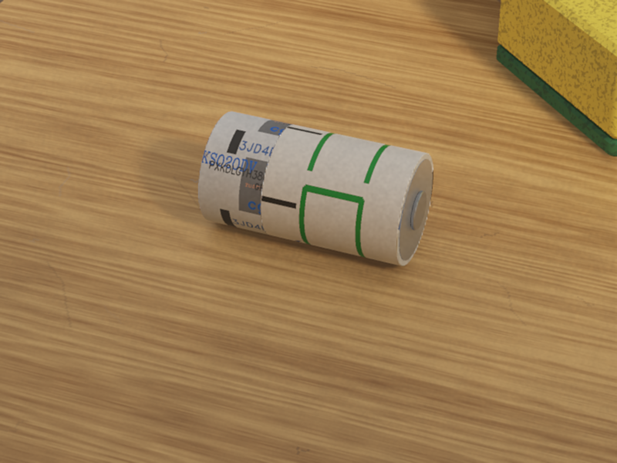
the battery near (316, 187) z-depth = 47.4 centimeters
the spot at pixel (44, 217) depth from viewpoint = 50.6 centimeters
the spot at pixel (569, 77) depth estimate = 54.4 centimeters
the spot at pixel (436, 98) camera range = 56.5 centimeters
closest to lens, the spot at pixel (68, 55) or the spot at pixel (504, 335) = the spot at pixel (504, 335)
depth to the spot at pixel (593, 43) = 52.7 centimeters
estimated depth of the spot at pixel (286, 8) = 61.7 centimeters
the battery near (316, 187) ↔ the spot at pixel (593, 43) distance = 11.1 centimeters
